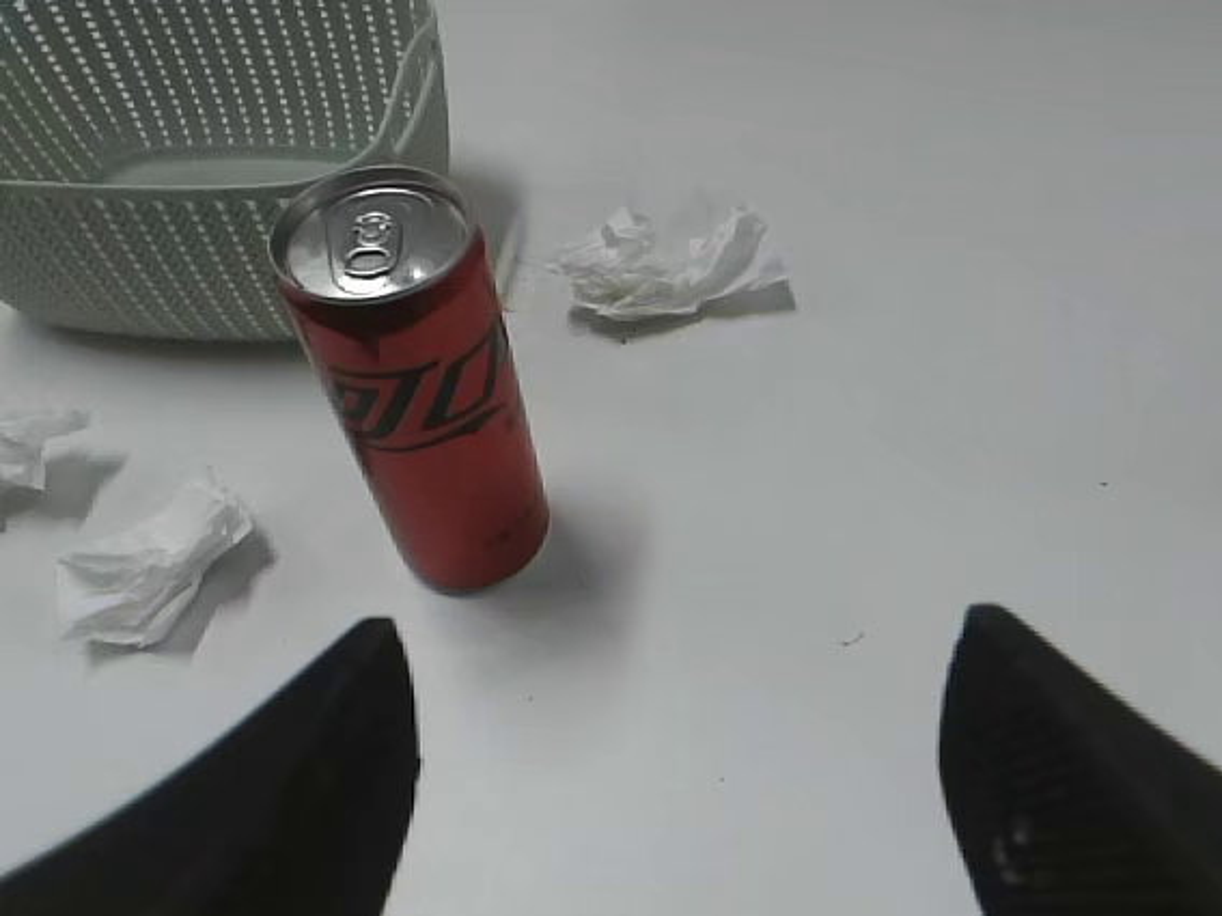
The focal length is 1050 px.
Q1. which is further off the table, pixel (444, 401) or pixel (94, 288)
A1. pixel (444, 401)

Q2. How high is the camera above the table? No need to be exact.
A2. 13 inches

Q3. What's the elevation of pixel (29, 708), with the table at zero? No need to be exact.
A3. 0 inches

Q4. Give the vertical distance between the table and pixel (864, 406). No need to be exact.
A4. 0 inches

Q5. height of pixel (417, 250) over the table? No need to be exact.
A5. 6 inches

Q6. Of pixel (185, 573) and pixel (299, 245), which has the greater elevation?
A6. pixel (299, 245)

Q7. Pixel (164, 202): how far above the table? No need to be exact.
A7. 4 inches

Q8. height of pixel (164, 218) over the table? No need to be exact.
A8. 3 inches

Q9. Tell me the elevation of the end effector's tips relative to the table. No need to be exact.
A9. 9 inches

